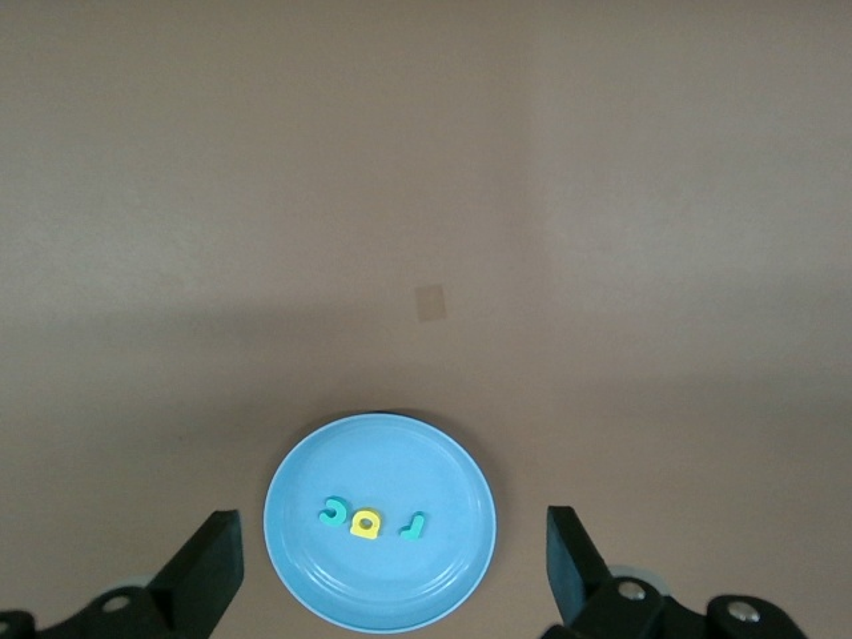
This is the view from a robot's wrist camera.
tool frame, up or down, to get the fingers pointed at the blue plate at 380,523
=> down
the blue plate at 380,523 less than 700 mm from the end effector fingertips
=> yes
